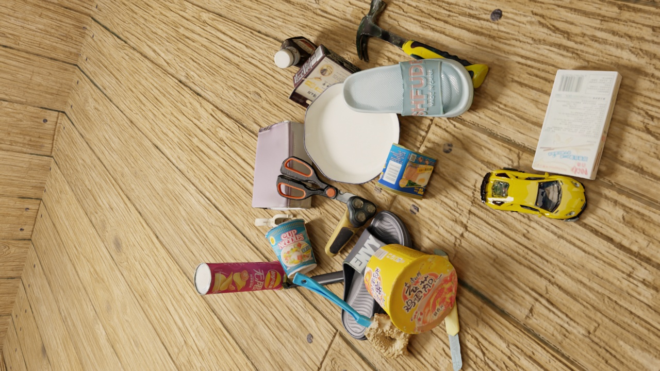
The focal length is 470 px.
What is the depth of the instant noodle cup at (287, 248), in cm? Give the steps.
Opposite edges: (281, 223), (308, 272)
Physical size parallel to the image plane ≈ 12.6 cm
Apparent size = √((308 − 281)² + (272 − 223)²) = 56 px
Distance = focal length × physical size / apparent size = 470 × 12.6 / 56 = 105.8 cm
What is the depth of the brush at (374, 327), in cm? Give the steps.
Opposite edges: (300, 273), (403, 355)
Physical size parallel to the image plane ≈ 24.7 cm
Apparent size = √((403 − 300)² + (355 − 273)²) = 132 px
Distance = focal length × physical size / apparent size = 470 × 24.7 / 132 = 87.9 cm
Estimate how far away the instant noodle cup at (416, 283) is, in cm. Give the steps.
Opposite edges: (364, 282), (457, 282)
Physical size parallel to the image plane ≈ 16.1 cm
Apparent size = 457 − 364 = 93 px
Distance = focal length × physical size / apparent size = 470 × 16.1 / 93 = 81.4 cm
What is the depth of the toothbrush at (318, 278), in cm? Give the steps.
Opposite edges: (282, 285), (343, 276)
Physical size parallel to the image plane ≈ 13.5 cm
Apparent size = √((343 − 282)² + (285 − 276)²) = 62 px
Distance = focal length × physical size / apparent size = 470 × 13.5 / 62 = 102.3 cm
